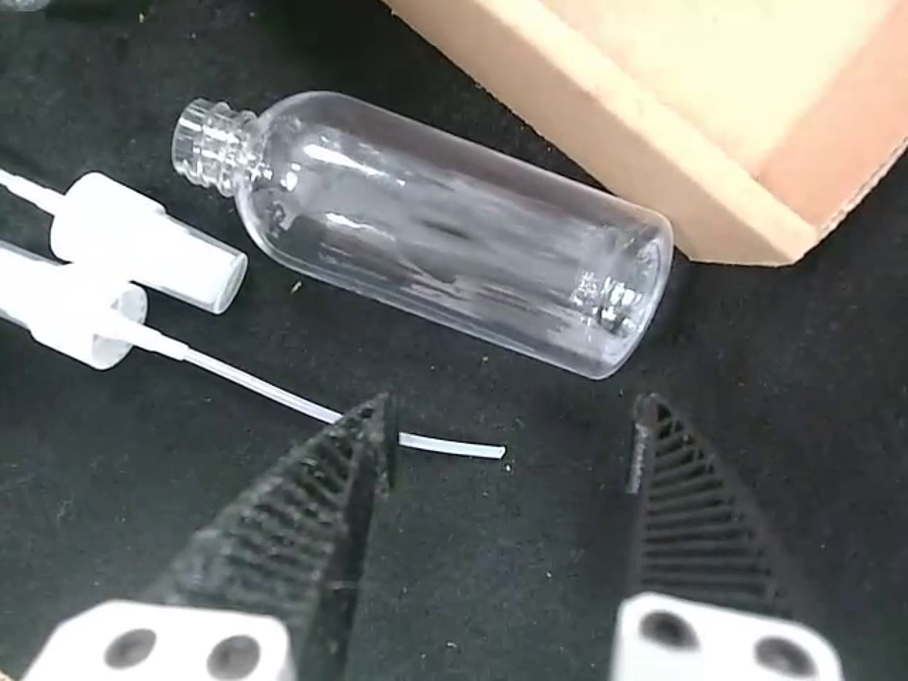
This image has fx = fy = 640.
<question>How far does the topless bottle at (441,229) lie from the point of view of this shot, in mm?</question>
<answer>137 mm.</answer>
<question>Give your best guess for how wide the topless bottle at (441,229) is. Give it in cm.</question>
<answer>4.1 cm.</answer>
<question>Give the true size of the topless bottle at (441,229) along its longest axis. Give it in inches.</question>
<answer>4.5 in.</answer>
